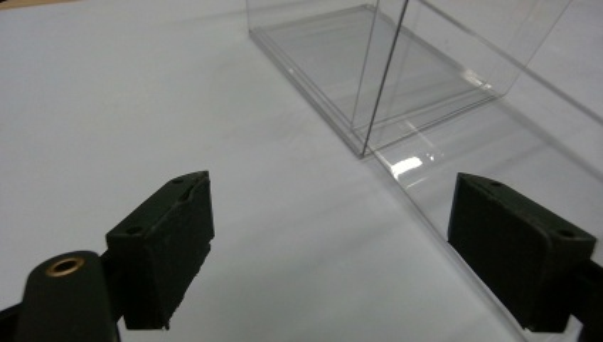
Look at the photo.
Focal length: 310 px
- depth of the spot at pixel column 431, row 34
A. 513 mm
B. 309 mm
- B
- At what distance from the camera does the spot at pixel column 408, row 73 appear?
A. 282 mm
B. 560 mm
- A
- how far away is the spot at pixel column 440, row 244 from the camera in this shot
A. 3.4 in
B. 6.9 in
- B
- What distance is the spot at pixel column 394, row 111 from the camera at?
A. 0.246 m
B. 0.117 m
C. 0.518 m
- A
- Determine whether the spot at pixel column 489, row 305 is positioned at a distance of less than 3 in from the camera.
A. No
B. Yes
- A
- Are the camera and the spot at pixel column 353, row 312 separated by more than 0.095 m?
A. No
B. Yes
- B
